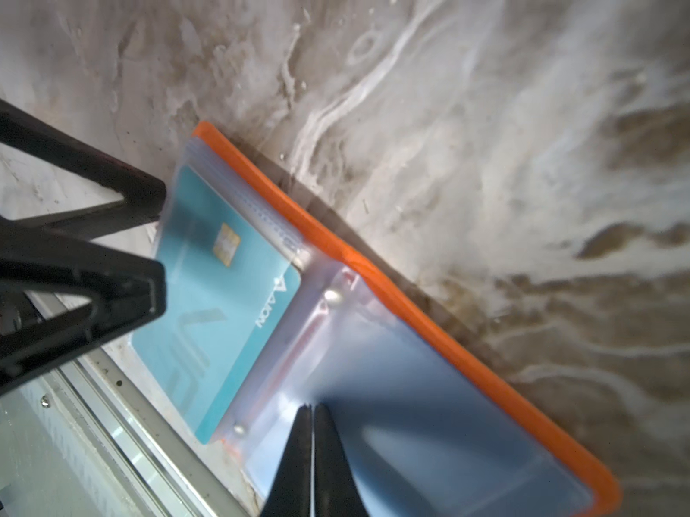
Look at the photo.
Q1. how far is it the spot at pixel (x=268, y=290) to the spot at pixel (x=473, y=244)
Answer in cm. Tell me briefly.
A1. Estimated: 5.5 centimeters.

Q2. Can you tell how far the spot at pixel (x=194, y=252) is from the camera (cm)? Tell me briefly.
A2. About 9.1 centimeters.

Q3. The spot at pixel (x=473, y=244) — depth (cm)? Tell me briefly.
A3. Roughly 7.2 centimeters from the viewpoint.

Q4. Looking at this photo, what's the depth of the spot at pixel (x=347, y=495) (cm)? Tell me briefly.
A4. That's 6.2 centimeters.

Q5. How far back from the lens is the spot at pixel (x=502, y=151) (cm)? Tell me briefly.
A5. 6.6 centimeters from the camera.

